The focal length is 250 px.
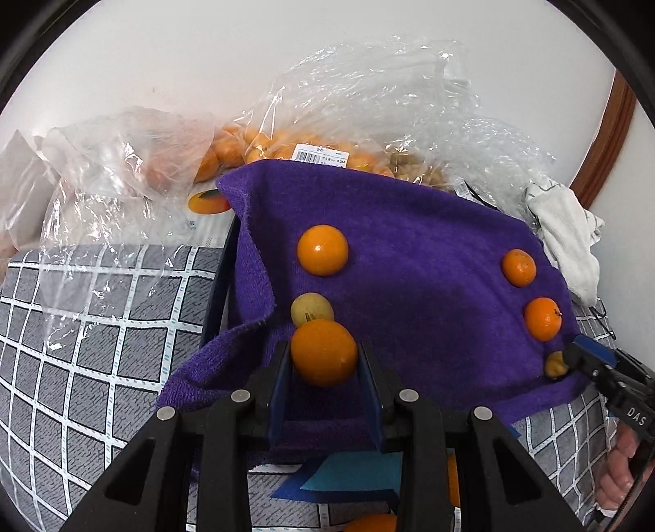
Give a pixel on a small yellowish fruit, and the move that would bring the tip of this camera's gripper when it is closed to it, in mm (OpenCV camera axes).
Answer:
(312, 308), offset (-6, -22, 4)

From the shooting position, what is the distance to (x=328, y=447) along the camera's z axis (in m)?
0.088

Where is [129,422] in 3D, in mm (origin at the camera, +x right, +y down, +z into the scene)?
(-109, 78, 94)

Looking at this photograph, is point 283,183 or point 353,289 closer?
point 353,289

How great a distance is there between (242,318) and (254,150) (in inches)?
7.71

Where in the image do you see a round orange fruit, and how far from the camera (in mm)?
(323, 351), 107 mm

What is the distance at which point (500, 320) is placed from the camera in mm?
181

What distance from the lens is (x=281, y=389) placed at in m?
0.086

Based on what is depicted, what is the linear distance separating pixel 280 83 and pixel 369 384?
0.293m

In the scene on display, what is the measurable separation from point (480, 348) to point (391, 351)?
79 millimetres

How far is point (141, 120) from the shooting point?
0.155 meters

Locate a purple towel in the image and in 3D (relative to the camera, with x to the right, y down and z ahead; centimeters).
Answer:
[430,286], at (8.5, 0.2, 18.7)

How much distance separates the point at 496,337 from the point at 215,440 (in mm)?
208

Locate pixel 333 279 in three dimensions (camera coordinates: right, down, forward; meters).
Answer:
(0.007, -0.003, 0.173)

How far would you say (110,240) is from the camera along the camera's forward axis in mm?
148

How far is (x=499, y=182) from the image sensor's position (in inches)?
11.76

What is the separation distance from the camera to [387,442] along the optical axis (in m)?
0.064

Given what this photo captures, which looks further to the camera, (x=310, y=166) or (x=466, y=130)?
(x=466, y=130)

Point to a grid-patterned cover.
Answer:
(102, 327)

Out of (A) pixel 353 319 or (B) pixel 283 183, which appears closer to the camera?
(A) pixel 353 319

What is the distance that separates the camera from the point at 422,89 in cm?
23.5
